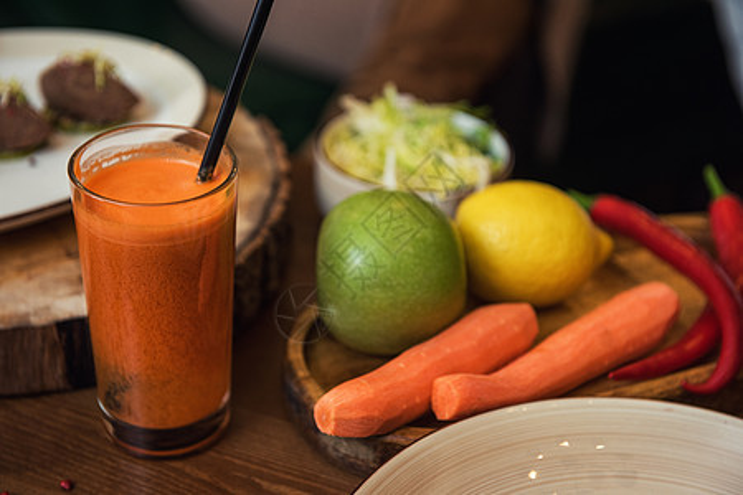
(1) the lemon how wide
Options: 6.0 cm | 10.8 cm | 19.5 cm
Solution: 6.0 cm
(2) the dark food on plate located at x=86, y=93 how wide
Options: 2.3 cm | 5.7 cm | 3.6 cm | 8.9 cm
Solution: 5.7 cm
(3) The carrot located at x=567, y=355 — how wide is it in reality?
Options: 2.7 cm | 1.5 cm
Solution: 2.7 cm
